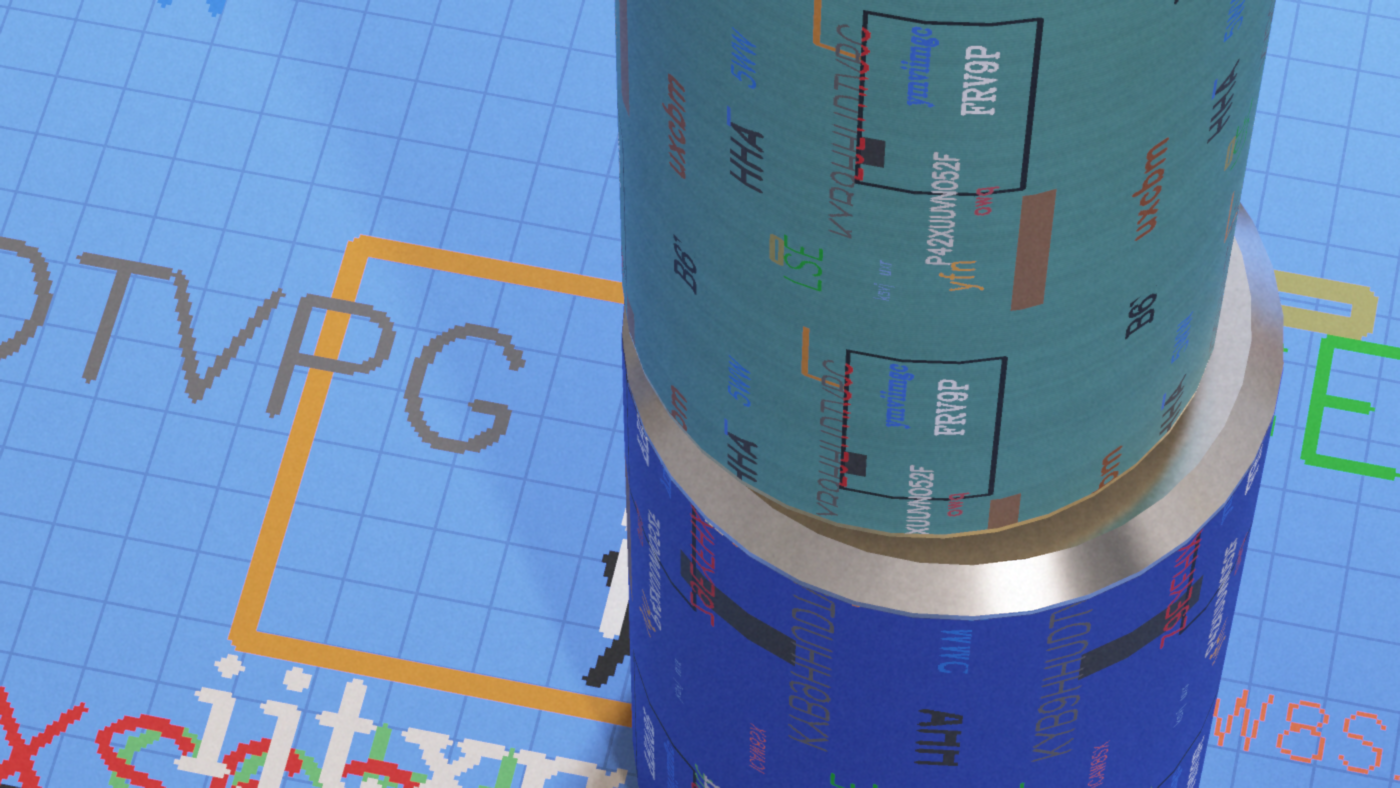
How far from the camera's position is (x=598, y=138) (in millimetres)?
671

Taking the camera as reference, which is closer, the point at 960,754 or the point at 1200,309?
the point at 1200,309

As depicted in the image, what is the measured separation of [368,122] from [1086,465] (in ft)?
0.646

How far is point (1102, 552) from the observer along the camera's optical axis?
0.512m

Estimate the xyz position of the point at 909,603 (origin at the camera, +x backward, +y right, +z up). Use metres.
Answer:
(-0.511, 0.023, -0.023)

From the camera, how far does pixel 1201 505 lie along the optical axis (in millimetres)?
517

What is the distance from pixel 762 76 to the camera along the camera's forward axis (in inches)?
17.43

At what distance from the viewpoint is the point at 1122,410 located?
49.7cm

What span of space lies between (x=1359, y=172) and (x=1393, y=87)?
0.016 m

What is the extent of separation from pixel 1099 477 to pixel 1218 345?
2.7 centimetres

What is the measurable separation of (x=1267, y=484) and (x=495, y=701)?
10.9 cm

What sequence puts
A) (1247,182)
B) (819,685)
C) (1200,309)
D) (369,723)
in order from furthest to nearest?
(1247,182)
(369,723)
(819,685)
(1200,309)

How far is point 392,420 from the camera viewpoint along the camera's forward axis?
647mm

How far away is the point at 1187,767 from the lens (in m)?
0.582

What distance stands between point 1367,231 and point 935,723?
0.516ft

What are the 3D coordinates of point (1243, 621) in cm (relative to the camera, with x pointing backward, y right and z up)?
(-63.1, 7.2, -3.0)

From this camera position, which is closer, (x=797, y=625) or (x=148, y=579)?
(x=797, y=625)

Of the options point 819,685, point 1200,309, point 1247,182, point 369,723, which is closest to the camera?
point 1200,309

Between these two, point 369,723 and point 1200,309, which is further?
point 369,723

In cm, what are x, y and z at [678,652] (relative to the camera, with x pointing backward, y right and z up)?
(-55.4, -0.3, -3.0)

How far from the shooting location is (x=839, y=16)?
0.428 metres

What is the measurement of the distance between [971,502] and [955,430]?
0.052 feet

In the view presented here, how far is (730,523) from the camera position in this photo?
1.693 ft
